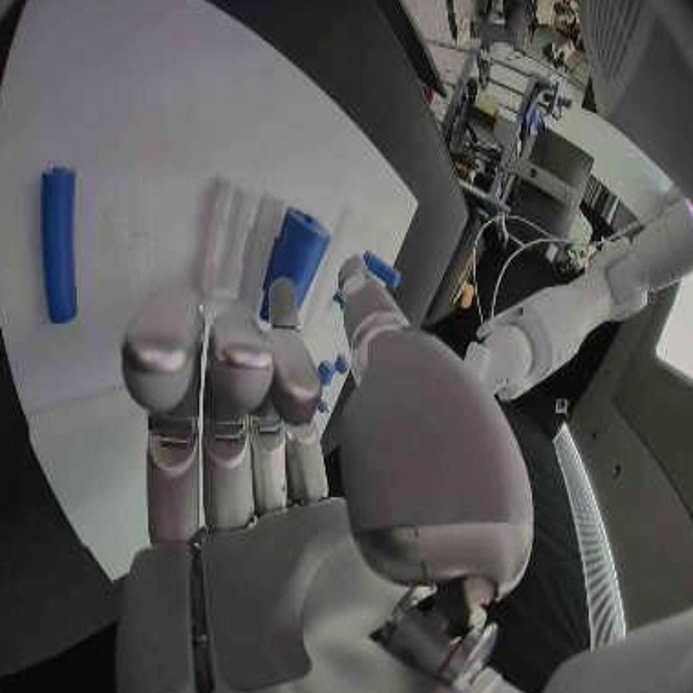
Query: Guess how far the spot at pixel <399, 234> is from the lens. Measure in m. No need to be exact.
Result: 0.31 meters
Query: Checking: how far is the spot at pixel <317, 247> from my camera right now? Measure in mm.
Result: 149 millimeters
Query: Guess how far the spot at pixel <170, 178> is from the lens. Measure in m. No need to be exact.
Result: 0.09 meters
